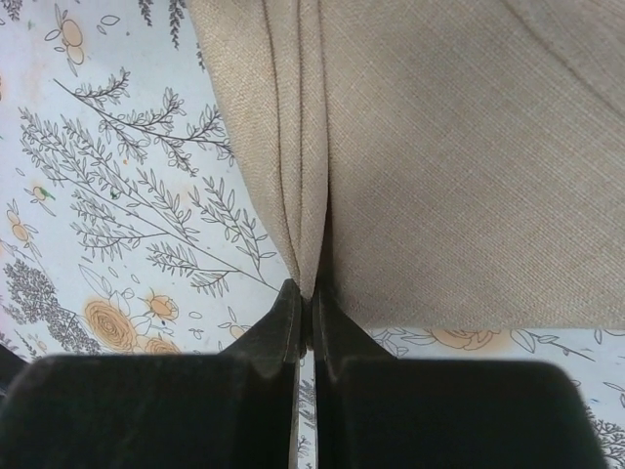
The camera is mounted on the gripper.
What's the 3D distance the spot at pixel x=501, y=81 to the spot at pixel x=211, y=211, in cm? approx 12 cm
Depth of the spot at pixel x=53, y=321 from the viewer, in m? Looks like 0.26 m.
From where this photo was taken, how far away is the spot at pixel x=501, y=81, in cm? Its depth is about 11 cm.
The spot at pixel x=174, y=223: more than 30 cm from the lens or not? No.
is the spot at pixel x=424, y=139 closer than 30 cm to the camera Yes.
